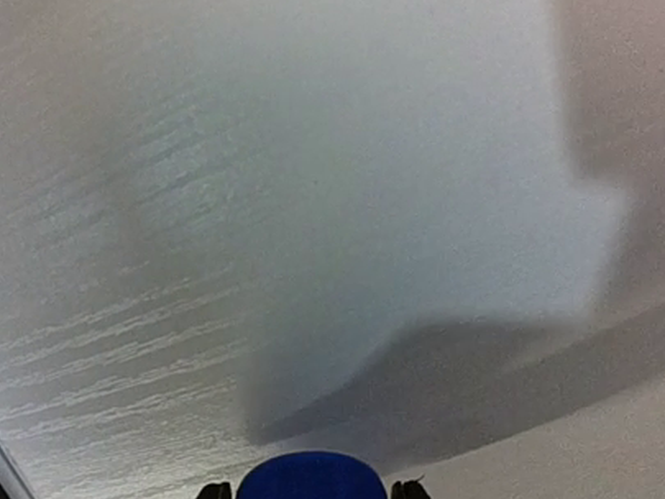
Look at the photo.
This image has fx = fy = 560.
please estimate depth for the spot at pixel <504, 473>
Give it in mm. 107mm
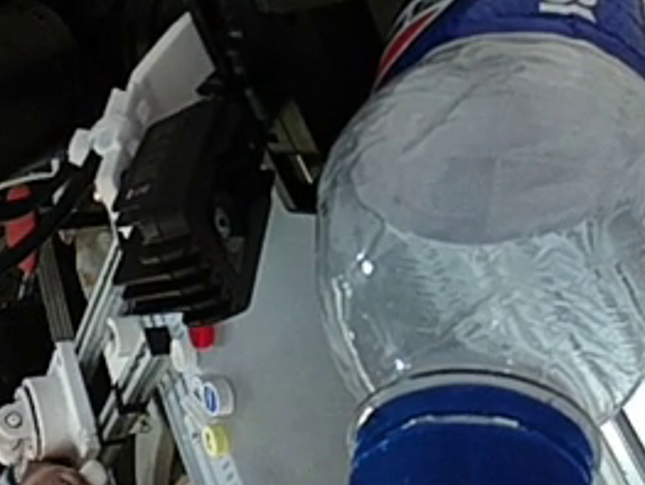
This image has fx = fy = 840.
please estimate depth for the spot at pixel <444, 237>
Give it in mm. 115mm
